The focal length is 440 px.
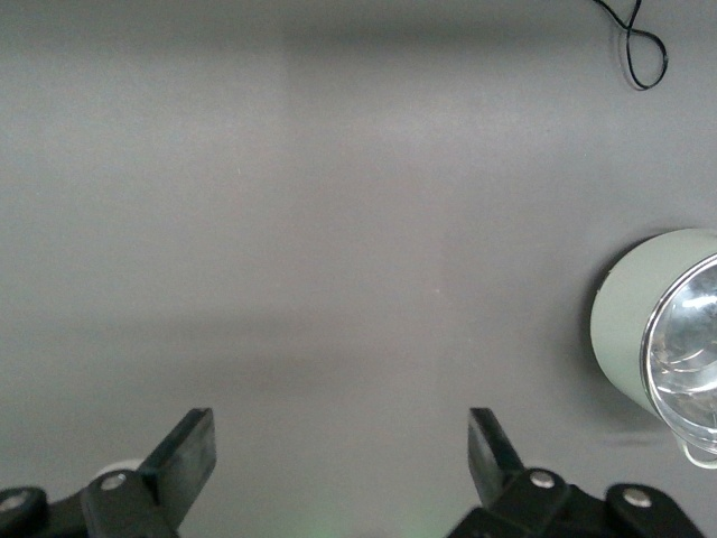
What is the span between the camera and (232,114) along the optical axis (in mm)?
555

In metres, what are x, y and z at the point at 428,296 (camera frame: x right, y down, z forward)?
(0.092, 0.035, 0.595)

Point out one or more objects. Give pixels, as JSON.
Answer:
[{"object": "green pot", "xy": [655, 332]}]

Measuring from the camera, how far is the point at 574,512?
9.8cm

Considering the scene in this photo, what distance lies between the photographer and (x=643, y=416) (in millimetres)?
624

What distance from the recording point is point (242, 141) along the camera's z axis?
0.56 metres

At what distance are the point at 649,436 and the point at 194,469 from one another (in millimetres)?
708

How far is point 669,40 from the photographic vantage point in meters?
0.53

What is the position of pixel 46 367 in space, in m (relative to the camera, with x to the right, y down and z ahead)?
(-0.454, 0.139, 0.619)

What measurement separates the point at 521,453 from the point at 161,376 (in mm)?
536

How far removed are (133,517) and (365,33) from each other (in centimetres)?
56.8

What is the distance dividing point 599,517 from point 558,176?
1.775ft

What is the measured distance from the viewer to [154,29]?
53.8 cm

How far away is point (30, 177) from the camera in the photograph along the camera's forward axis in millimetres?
572

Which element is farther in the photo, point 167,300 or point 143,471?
point 167,300

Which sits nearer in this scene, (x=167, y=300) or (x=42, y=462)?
(x=167, y=300)

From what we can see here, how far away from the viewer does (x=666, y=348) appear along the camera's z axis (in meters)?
0.57

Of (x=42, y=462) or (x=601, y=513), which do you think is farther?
(x=42, y=462)
